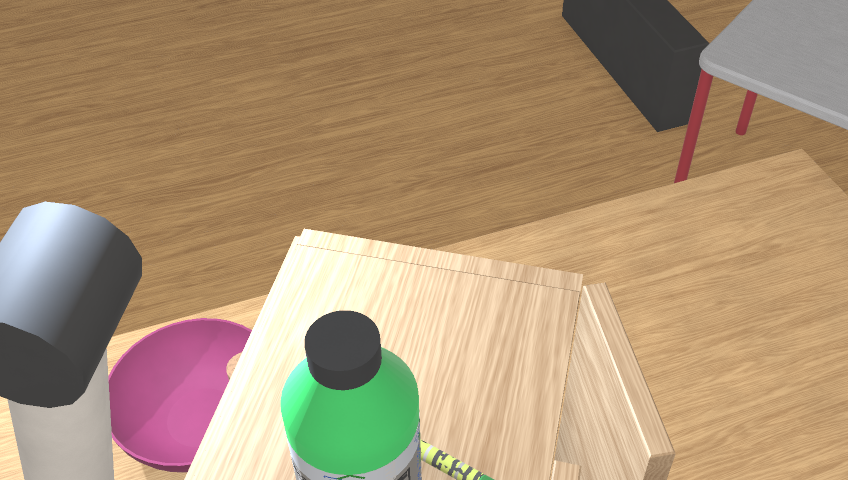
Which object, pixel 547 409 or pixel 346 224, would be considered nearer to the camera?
pixel 547 409

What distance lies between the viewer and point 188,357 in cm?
109.4

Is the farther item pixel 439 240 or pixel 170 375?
pixel 439 240

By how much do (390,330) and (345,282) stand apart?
0.05 meters

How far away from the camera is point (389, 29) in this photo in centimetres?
290.8

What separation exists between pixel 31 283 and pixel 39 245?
2.7 cm

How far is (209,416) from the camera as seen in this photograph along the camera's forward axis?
1059mm

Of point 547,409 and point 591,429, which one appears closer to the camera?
point 547,409

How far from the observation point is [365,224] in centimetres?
233.1

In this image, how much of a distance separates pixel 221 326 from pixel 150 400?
11.4cm

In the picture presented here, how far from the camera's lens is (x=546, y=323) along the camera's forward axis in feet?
1.78

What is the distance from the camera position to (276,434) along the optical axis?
49.5 centimetres

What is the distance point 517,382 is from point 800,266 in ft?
2.68

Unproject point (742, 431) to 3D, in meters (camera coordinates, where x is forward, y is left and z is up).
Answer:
(1.040, -0.352, -0.212)

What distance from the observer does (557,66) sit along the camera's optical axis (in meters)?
2.77

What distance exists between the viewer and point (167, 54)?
2.84 m

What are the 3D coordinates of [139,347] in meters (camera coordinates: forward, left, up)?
(1.062, 0.321, -0.121)
